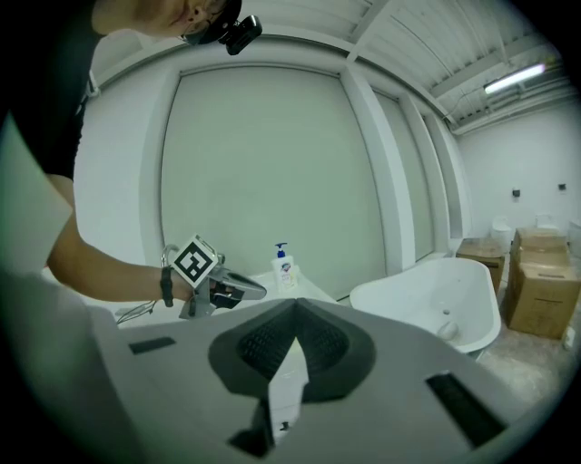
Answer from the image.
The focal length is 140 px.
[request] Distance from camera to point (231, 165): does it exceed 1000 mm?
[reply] no
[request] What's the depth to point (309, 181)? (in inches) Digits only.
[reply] 35
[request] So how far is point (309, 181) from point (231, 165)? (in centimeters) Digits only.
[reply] 51
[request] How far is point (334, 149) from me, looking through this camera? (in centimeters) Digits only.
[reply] 95
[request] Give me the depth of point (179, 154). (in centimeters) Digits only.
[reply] 66
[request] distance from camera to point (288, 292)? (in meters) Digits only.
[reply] 0.53
